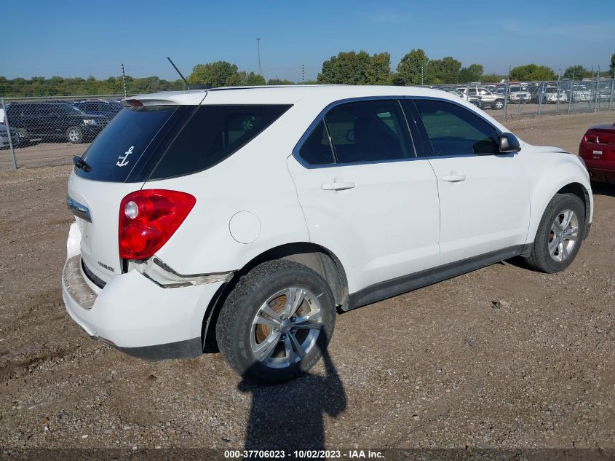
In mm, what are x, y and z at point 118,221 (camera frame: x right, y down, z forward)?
(-1040, -48, 2881)

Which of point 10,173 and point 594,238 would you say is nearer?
point 594,238

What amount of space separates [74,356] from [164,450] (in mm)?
1330

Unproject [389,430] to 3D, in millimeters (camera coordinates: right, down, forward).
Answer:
(453, 1107, 2900)

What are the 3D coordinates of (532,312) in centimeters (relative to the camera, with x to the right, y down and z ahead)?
(184, 67, 427)

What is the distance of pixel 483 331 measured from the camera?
3973 mm

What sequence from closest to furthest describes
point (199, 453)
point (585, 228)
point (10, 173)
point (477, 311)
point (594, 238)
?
point (199, 453), point (477, 311), point (585, 228), point (594, 238), point (10, 173)

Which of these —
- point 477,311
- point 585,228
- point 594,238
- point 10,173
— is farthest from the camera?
point 10,173

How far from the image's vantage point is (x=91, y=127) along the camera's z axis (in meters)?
18.1

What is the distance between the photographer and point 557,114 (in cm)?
2647

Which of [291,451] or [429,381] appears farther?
[429,381]

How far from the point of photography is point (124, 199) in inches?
112

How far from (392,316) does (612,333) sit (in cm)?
161

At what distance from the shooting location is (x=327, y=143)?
3.45 meters

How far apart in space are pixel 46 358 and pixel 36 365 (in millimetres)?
95

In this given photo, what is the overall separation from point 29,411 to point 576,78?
67086mm

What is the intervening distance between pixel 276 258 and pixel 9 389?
6.24 feet

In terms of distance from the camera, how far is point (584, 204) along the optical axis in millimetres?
5145

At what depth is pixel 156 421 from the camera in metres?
3.00

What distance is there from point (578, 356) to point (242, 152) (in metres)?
2.65

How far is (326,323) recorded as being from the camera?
11.3 ft

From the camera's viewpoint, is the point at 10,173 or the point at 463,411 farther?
the point at 10,173

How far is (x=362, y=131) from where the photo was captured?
3.70m
